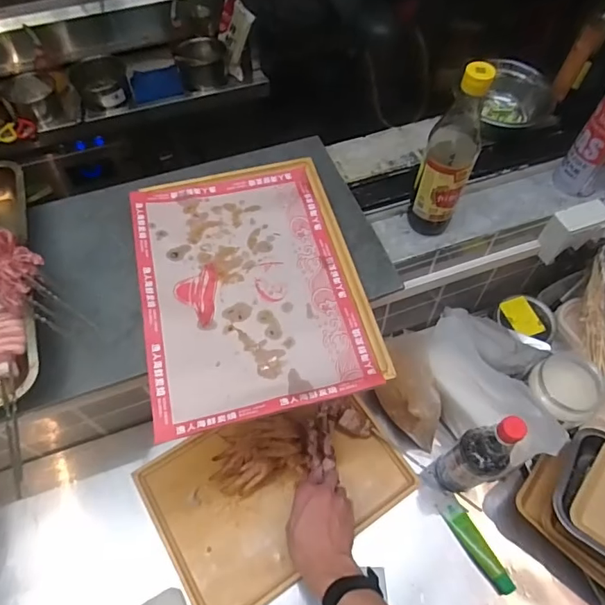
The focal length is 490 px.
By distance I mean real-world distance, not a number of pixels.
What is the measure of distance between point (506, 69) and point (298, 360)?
0.628 meters

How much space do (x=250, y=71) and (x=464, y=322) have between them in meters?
1.228

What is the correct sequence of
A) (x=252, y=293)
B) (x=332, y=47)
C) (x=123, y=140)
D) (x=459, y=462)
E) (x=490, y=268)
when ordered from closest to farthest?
(x=252, y=293) → (x=459, y=462) → (x=490, y=268) → (x=123, y=140) → (x=332, y=47)

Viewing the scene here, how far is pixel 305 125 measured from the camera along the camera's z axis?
2.200 m

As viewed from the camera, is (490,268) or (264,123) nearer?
(490,268)

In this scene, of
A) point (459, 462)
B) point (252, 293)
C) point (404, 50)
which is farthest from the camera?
point (404, 50)

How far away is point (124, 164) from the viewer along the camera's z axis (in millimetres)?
1640

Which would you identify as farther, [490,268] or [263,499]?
[490,268]

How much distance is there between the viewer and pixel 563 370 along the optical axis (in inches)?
32.64

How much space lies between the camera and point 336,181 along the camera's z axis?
72.9cm

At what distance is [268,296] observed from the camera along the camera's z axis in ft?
2.021

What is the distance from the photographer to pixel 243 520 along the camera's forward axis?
0.709 metres

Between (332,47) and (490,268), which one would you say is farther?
(332,47)

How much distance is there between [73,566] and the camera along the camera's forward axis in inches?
28.83

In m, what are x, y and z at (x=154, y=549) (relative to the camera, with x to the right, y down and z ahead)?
(-0.230, 0.383, 0.758)

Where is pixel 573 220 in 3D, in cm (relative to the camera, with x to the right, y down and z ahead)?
(40.0, -12.0, 72.1)

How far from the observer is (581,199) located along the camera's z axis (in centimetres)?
74.1

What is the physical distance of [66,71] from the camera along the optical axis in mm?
1448

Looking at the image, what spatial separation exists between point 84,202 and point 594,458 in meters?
0.833

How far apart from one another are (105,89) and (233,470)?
3.979ft

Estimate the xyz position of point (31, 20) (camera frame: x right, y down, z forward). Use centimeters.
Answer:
(-82.4, -85.8, 148.7)

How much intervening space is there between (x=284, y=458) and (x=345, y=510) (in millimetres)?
134

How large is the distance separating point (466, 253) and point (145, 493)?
1.953 feet
